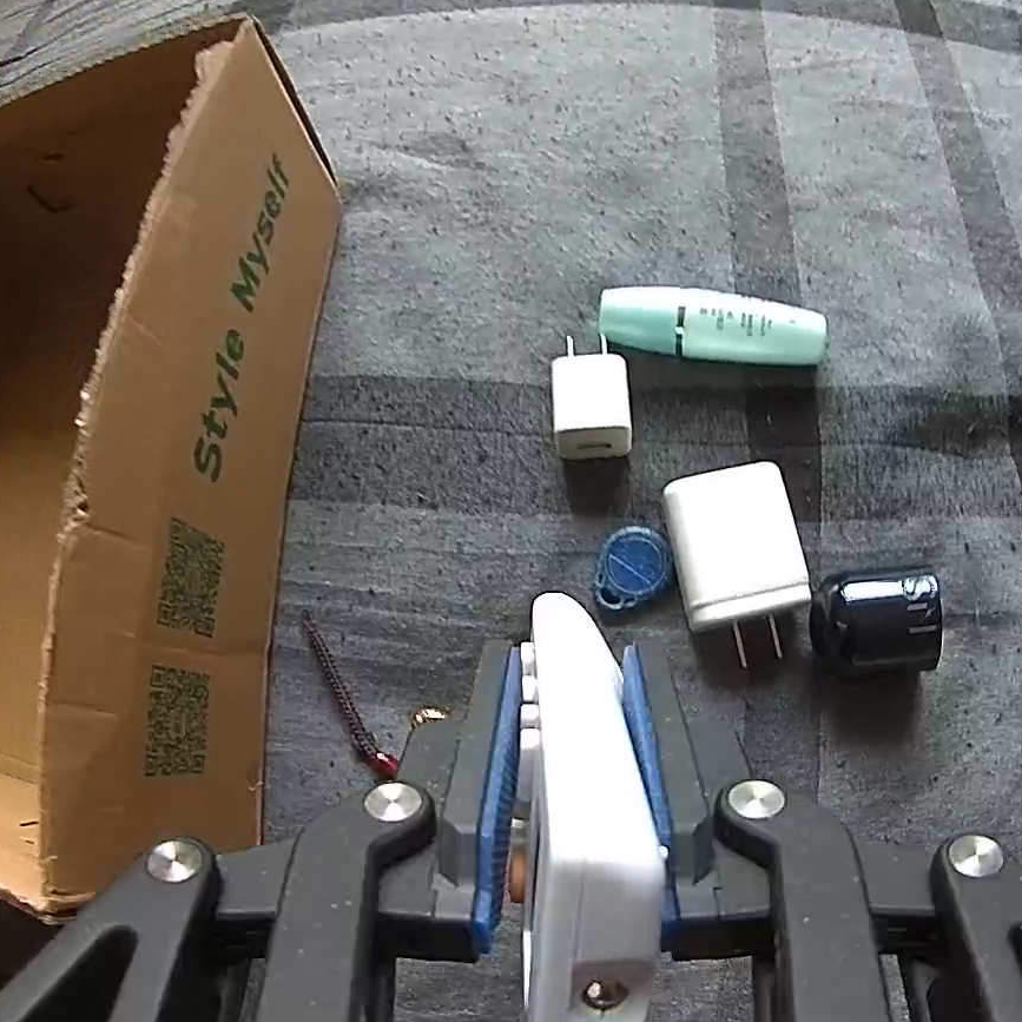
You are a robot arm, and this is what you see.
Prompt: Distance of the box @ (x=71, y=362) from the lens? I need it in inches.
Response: 12.0 inches

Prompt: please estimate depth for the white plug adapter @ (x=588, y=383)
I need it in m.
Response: 0.262 metres

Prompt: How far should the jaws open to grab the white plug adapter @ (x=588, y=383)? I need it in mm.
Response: 27 millimetres

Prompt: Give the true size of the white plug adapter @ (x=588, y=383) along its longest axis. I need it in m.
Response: 0.039 metres

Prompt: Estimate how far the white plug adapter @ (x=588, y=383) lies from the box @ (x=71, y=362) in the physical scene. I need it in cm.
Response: 26.6 centimetres

